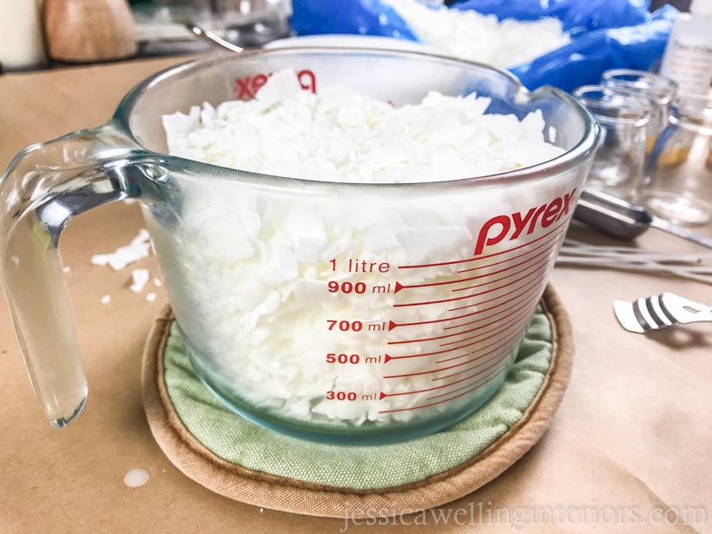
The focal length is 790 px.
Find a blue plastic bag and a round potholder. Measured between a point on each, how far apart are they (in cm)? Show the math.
Blue plastic bag: pixel (601, 54), depth ≈ 61.5 cm
Round potholder: pixel (351, 466), depth ≈ 31.2 cm
Gap in the image plane ≈ 31.1 cm
Depth gap = 61.5 - 31.2 = 30.3 cm
Total distance = √(gap in the image plane² + depth gap²) = √(31.1² + 30.3²) = 43.4 cm
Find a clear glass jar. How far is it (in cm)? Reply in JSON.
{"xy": [618, 137], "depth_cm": 55.7}
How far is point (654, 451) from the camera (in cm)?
33.6
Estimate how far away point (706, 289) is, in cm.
44.0
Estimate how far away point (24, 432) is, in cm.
33.0
